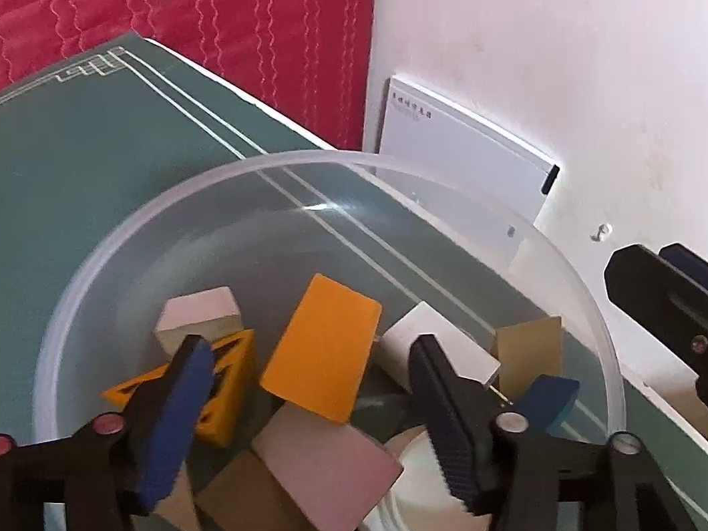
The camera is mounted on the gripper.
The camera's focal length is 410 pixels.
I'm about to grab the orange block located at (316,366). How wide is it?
My estimate is 28 mm.
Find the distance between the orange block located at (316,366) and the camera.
Looks like 122 mm.
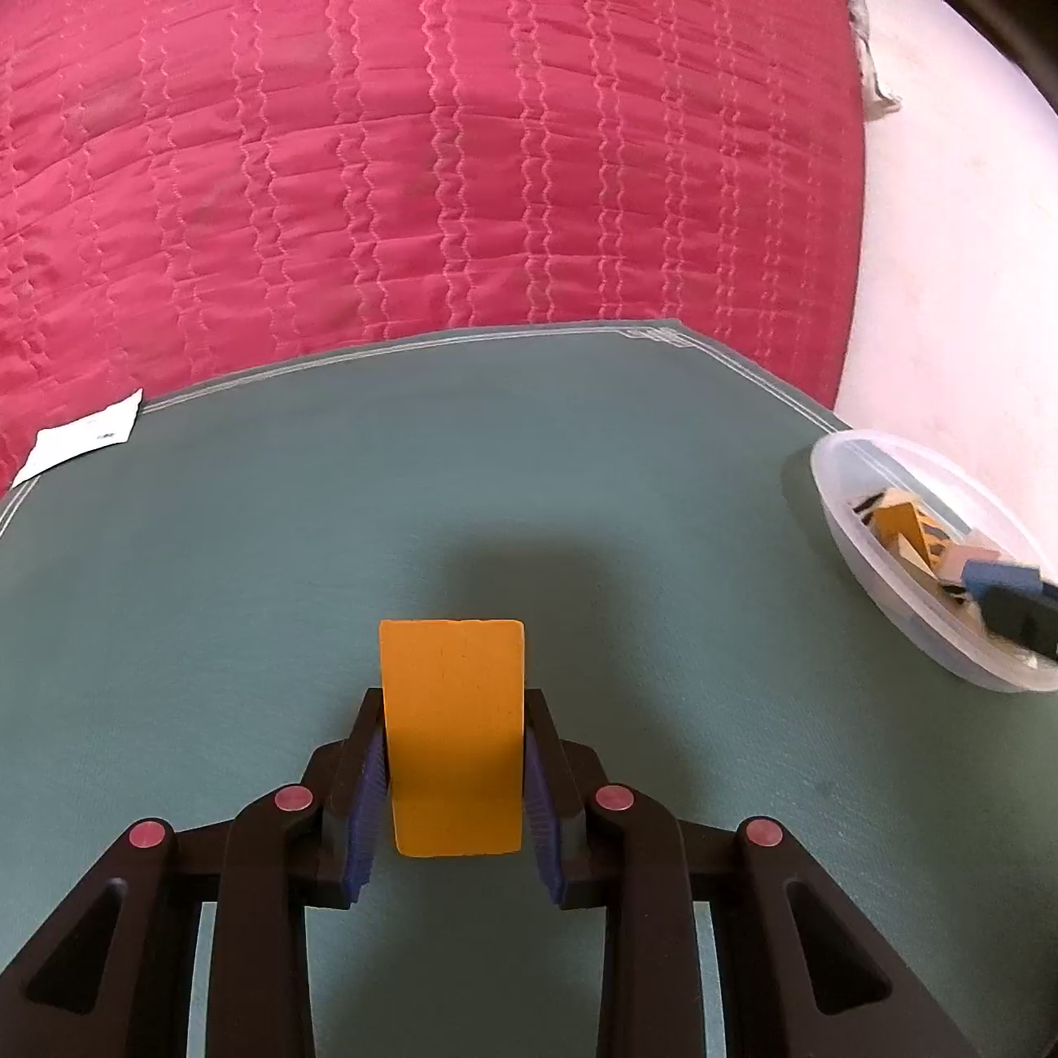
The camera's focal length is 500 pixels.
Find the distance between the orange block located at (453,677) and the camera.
Looks like 100 mm.
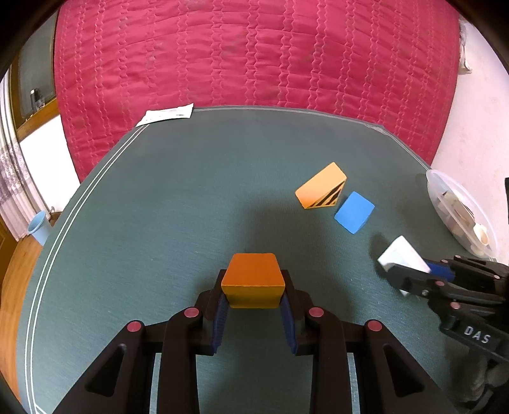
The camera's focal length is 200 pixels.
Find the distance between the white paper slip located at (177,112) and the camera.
Looks like 420 mm.
